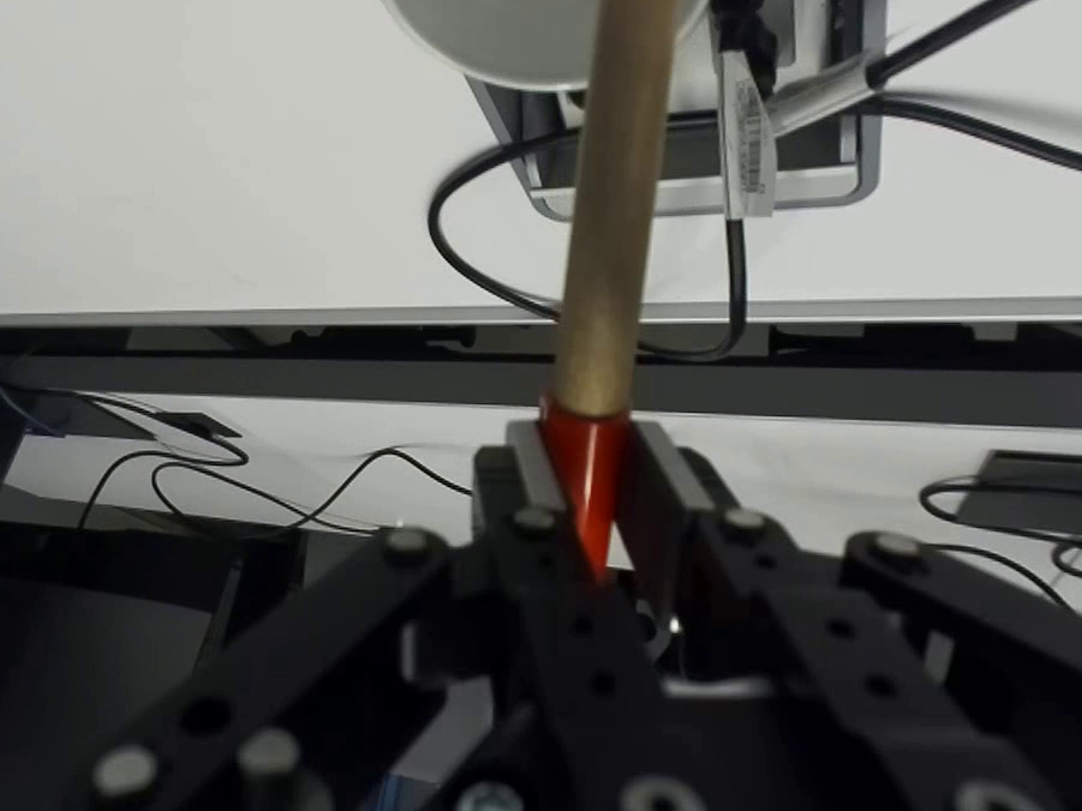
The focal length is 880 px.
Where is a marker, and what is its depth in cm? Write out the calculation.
Pixel: (610, 235)
Endpoints: (566, 252), (646, 263)
Apparent span = sqrt((646 - 566)^2 + (263 - 252)^2) = 81 px
True span: about 1.4 cm
Distance = focal length * true span / apparent span = 880 * 1.4 / 81 = 15.2 cm
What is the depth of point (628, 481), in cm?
16.4
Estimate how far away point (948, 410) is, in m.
0.60
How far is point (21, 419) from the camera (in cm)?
108.7
